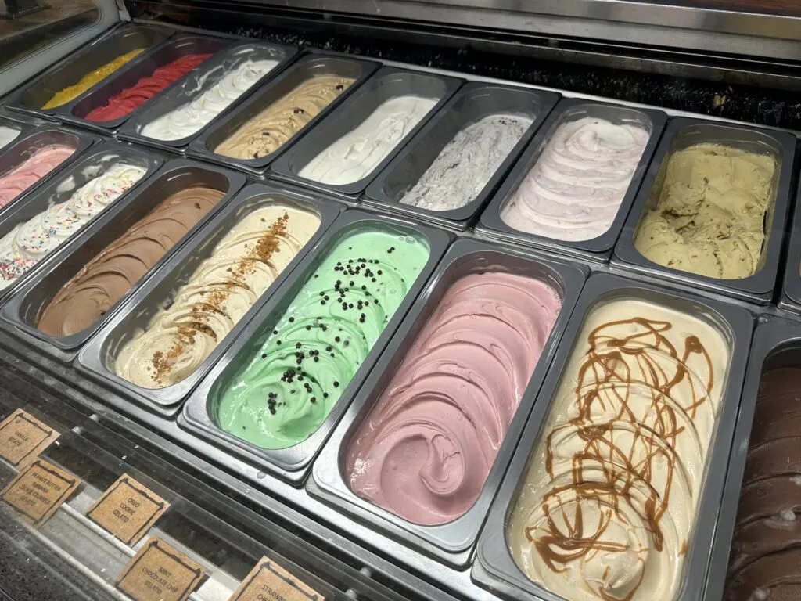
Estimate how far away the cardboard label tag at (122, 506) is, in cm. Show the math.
Edge pixels: (146, 486), (106, 532)
True span ≈ 5.5 cm
Span in pixels = √((146 - 106)² + (532 - 486)²) = 61 px
Focal length ≈ 610 px
Depth = focal length · true span / span in pixels = 610 · 5.5 / 61 = 55.0 cm
